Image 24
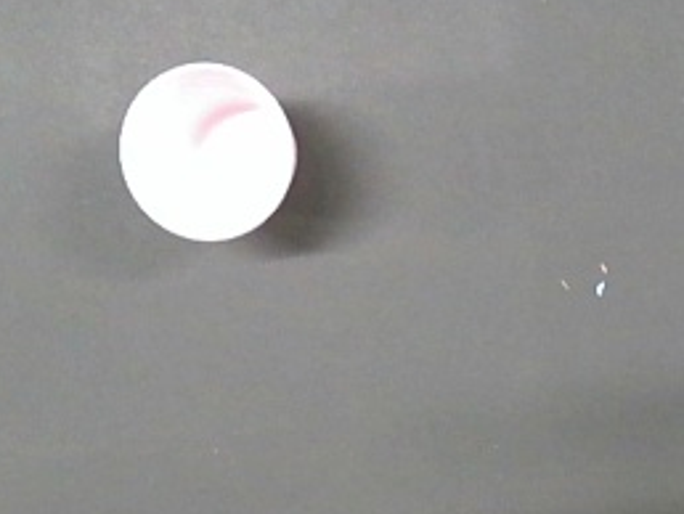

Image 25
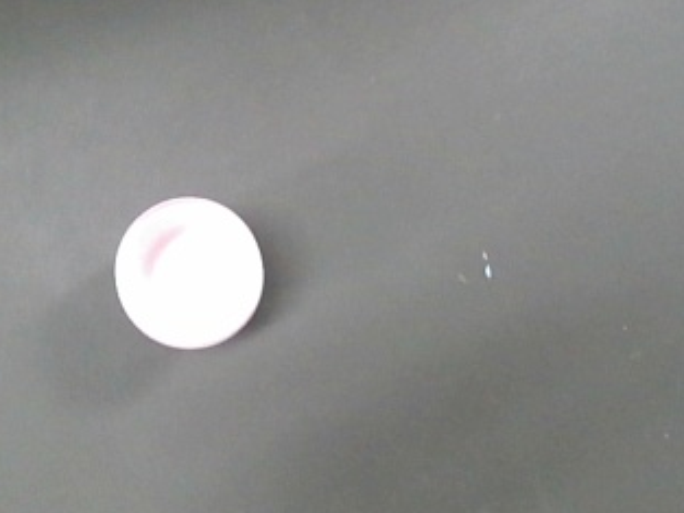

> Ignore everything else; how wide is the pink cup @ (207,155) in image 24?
7.8 centimeters
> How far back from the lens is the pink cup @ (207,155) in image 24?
47.1 centimeters
